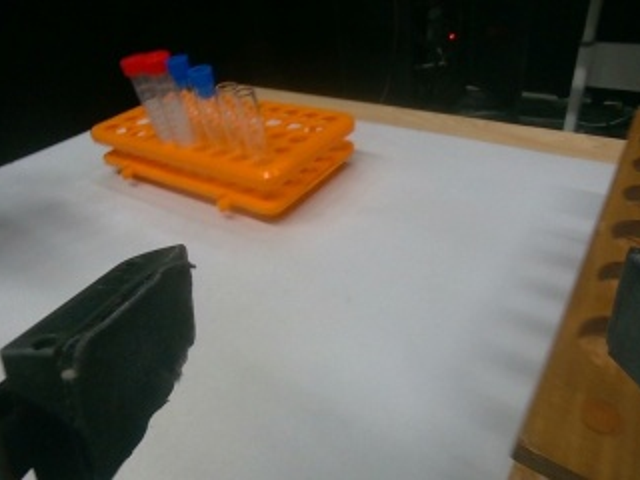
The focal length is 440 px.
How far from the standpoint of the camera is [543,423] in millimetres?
108

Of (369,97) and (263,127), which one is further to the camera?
(369,97)

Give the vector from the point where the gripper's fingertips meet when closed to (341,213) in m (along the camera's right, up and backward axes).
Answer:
(0.000, 0.028, -0.241)

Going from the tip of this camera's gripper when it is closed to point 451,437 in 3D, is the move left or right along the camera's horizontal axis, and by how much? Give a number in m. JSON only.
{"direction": "right", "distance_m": 0.042}

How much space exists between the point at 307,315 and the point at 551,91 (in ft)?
7.04

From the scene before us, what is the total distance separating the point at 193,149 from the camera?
1.228ft

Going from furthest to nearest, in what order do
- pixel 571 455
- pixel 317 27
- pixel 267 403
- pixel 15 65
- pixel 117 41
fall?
1. pixel 317 27
2. pixel 117 41
3. pixel 15 65
4. pixel 267 403
5. pixel 571 455

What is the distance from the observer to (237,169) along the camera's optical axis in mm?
336

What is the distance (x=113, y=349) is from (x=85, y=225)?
0.37 meters

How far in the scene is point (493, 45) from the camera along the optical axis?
1.72 meters

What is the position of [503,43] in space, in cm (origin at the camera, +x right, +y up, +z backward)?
(70.8, 76.2, -161.8)

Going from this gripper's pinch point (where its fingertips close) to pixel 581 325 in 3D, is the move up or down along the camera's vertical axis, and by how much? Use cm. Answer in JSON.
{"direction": "down", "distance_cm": 2.0}

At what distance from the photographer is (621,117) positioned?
170.9 cm

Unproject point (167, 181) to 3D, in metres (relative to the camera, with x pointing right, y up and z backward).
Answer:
(-0.136, 0.053, -0.403)

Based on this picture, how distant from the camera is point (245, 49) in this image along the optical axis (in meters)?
1.55

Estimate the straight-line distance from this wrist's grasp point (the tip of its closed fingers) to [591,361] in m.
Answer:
0.07

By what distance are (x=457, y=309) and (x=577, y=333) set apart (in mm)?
127

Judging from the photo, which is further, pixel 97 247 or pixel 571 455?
pixel 97 247

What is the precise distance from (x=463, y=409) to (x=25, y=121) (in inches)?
39.59

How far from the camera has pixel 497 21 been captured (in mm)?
1644

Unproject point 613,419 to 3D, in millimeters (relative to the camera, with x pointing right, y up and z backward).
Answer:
(75, -46, -105)

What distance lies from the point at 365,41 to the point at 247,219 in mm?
1340

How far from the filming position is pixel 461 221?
1.049 feet

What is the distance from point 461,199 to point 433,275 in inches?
3.73

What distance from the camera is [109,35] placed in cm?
108.4

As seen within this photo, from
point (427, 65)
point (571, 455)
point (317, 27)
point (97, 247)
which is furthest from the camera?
point (427, 65)

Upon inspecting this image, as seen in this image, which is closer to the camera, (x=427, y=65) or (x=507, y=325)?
(x=507, y=325)
